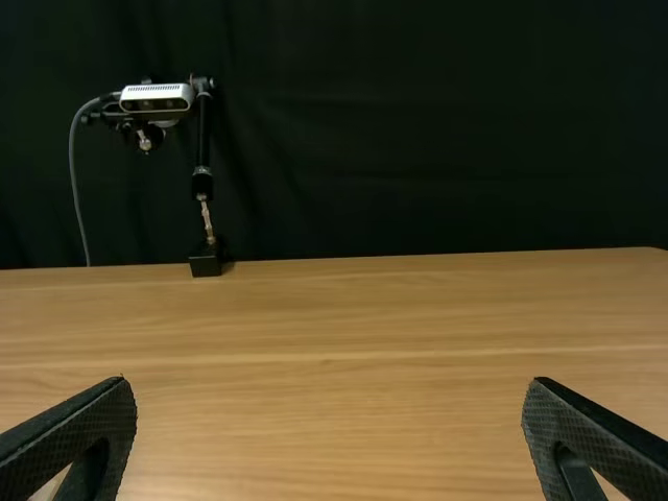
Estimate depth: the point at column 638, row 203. 65.2 centimeters
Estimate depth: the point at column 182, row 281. 61.4 centimeters
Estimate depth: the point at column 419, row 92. 62.3 centimeters
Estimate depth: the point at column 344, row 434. 35.1 centimeters
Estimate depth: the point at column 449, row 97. 62.1 centimeters
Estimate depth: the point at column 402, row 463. 32.3 centimeters
